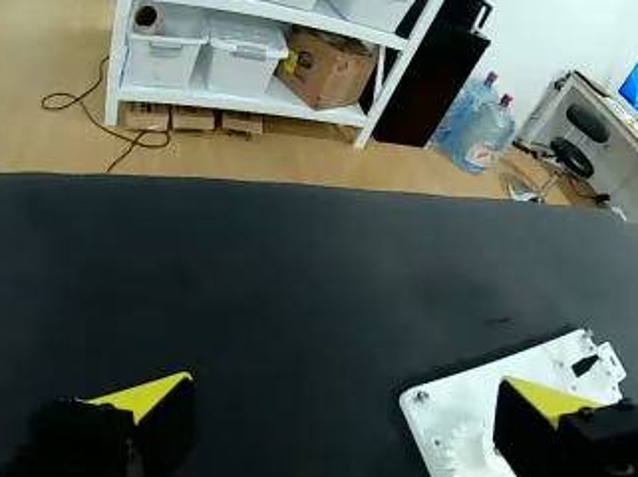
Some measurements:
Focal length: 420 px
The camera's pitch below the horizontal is 43 degrees.
